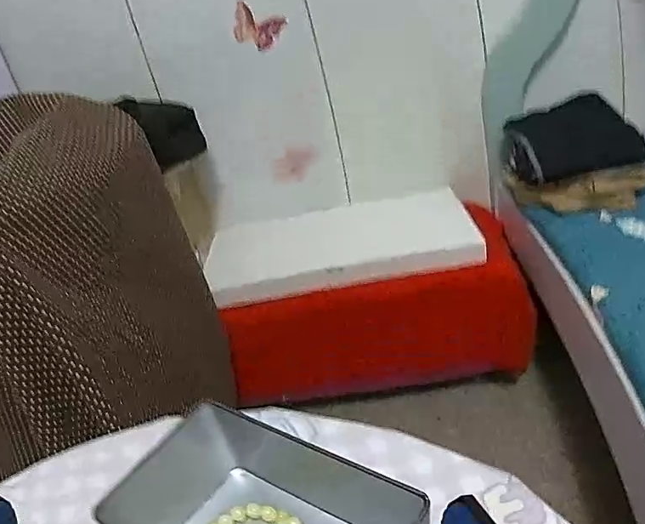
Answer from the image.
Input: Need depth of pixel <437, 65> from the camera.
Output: Pixel <437, 65> sits about 119.8 cm away.
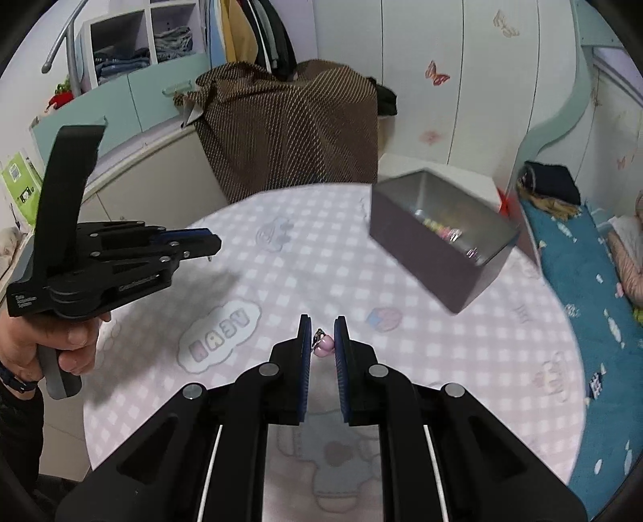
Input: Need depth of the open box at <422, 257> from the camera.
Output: The open box at <422, 257> sits about 22.1 cm away.
